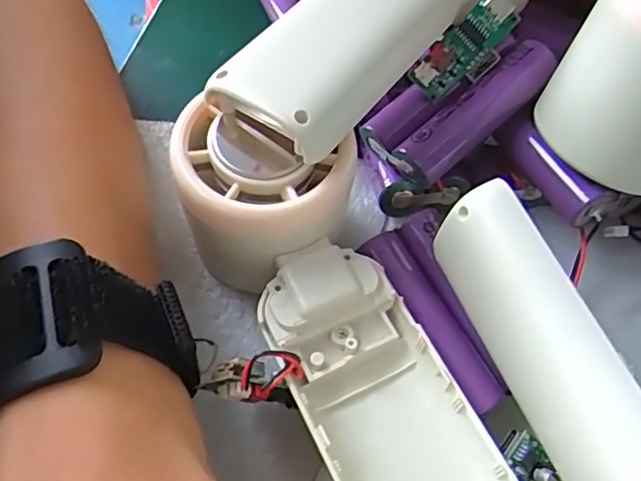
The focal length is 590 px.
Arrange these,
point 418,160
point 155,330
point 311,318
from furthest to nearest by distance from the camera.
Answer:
1. point 418,160
2. point 311,318
3. point 155,330

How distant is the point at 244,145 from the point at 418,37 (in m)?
0.065

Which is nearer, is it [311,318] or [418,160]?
[311,318]

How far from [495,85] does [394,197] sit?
0.174 ft

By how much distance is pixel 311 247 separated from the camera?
185mm

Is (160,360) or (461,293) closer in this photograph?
(160,360)

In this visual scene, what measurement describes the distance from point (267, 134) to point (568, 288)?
94 mm

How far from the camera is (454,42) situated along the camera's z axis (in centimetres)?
20.2

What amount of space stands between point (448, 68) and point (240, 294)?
10.7 centimetres

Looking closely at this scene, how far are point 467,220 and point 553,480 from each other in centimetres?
7.6

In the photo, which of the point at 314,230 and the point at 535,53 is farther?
the point at 535,53

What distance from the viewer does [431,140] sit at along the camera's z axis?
0.203m

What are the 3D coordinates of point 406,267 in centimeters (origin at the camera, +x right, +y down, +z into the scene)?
(2.9, 0.9, 20.1)

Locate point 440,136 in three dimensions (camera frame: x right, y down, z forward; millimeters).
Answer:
(41, -36, 204)

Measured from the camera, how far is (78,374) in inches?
5.02

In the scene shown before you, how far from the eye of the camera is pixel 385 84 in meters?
0.178

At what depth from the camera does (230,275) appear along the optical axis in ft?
0.678

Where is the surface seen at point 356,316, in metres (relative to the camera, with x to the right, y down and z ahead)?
(0.011, 0.023, 0.181)

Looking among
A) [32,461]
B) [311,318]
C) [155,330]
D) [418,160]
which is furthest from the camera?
[418,160]

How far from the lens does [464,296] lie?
179 millimetres

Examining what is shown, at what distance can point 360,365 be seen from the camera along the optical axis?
0.588 feet

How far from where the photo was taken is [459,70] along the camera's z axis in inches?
8.17

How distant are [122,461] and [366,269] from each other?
0.293ft
